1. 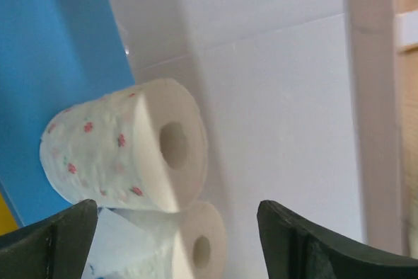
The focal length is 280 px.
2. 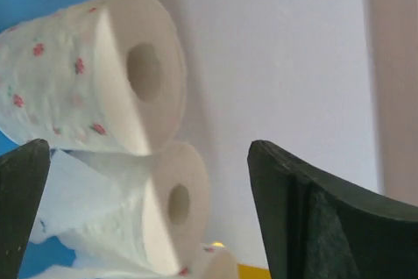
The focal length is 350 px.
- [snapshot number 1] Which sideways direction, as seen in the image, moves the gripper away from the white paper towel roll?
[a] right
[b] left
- [a]
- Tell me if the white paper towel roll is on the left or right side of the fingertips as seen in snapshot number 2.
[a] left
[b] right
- [a]
